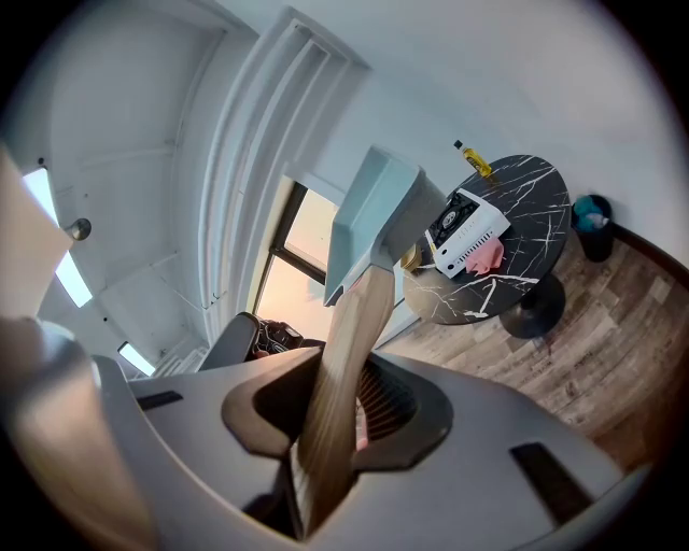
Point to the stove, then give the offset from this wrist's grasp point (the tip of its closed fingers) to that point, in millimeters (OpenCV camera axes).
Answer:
(465,239), offset (387, -153, 322)

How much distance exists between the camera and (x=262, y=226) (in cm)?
150.8

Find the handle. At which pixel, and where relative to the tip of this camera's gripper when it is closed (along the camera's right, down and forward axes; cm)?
(342, 366), offset (0.7, 0.1, -2.2)

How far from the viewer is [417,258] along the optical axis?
794 mm

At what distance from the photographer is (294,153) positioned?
3.717 feet

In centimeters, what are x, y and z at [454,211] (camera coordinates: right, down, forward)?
(44.8, -24.1, 55.3)

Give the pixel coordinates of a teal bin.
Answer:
(590, 225)

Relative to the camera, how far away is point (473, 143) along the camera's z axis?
31.45 inches

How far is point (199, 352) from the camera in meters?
2.990

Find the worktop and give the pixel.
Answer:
[533,232]

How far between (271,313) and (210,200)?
2248mm

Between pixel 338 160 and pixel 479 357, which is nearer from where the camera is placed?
pixel 479 357

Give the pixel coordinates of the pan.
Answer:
[377,216]

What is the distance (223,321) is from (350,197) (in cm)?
288.0

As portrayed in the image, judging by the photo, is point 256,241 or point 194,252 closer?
point 256,241

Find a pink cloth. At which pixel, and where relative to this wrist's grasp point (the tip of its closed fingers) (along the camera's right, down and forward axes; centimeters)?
(490, 257), offset (41.8, -9.2, 25.4)

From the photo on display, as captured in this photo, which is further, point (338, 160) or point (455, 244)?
point (338, 160)

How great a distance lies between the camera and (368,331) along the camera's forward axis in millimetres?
92

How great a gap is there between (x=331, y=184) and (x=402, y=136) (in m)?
0.649

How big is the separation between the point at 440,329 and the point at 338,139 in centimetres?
177.5

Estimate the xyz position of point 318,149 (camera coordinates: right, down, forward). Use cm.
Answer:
(-19.0, -96.1, 109.1)

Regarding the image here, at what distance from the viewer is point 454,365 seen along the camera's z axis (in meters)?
0.939

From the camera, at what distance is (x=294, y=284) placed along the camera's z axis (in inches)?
88.53
